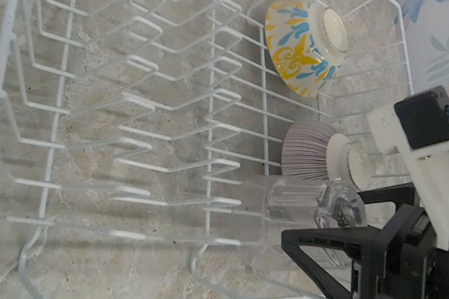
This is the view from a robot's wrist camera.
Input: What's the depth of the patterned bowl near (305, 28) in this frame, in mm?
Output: Its depth is about 423 mm.
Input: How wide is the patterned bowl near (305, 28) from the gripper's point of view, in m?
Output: Best guess: 0.090 m.
